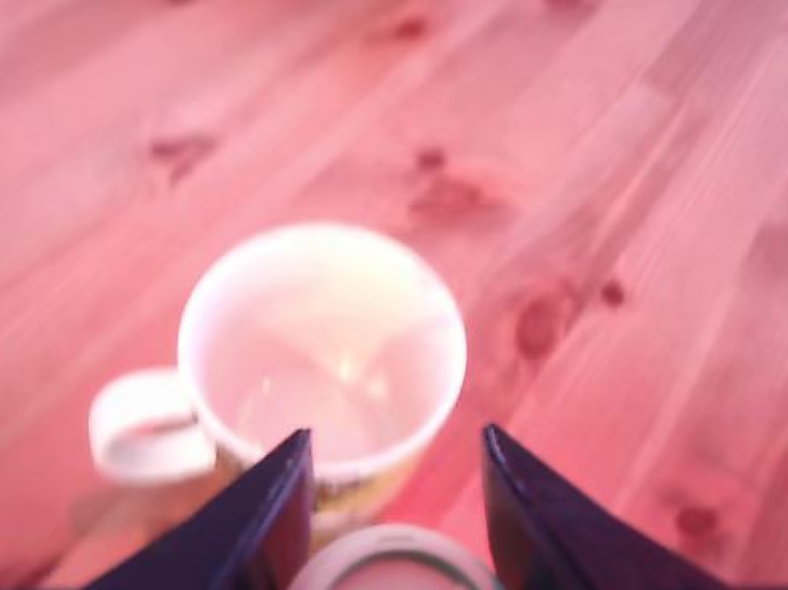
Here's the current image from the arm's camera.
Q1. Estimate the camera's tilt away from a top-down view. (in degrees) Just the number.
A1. 36

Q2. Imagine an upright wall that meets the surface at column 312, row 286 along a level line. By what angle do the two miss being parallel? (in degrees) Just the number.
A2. 7

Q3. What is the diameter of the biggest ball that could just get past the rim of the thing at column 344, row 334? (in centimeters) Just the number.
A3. 7.4

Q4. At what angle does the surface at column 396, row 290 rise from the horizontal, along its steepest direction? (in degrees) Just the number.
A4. 79

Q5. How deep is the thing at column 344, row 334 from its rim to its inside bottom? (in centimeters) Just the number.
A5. 7.5

